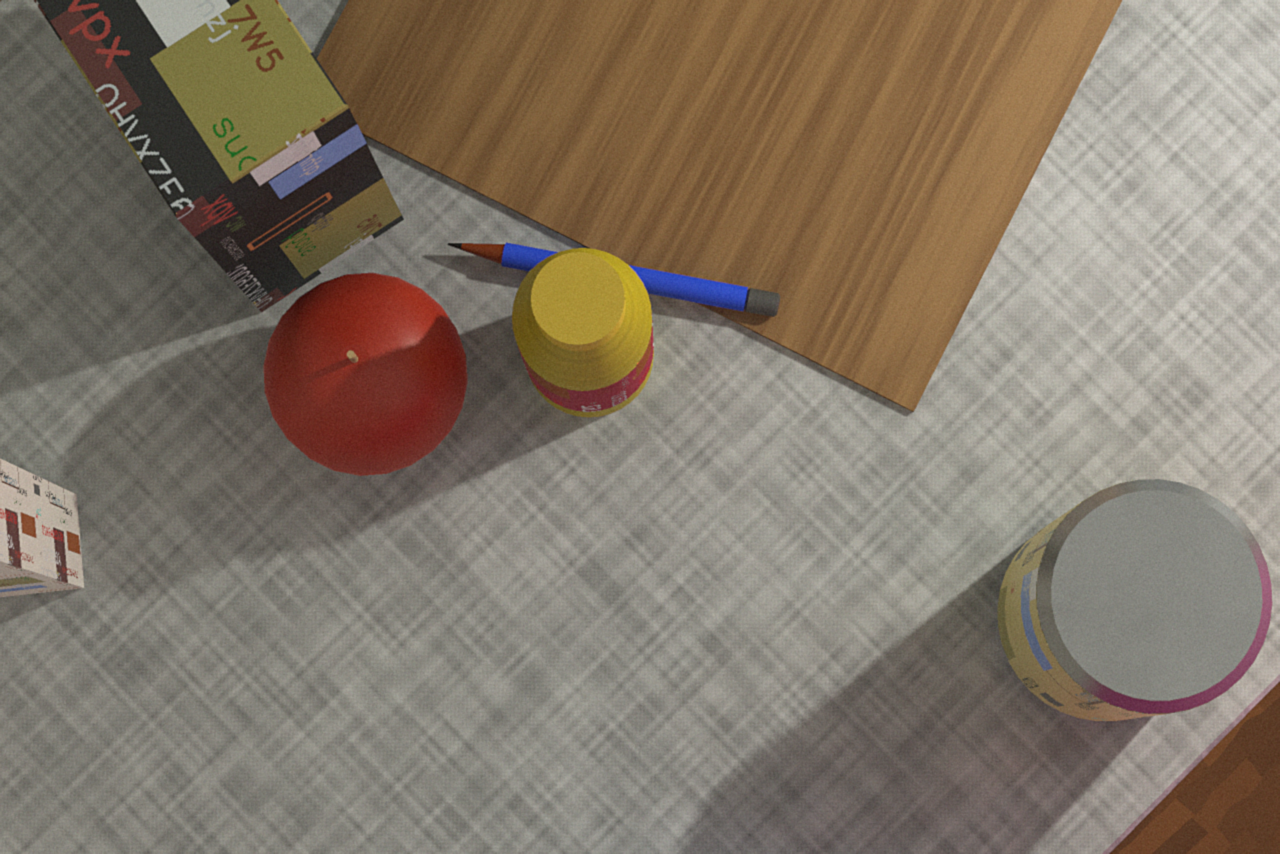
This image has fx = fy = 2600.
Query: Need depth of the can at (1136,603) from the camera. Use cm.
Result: Roughly 81 cm
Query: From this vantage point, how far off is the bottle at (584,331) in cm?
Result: Roughly 83 cm
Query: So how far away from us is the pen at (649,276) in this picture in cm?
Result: Roughly 93 cm
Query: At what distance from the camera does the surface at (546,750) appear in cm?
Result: Roughly 92 cm
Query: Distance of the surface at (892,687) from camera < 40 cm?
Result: No
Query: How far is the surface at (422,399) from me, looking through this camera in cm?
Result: Roughly 88 cm
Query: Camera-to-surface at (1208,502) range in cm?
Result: Roughly 82 cm
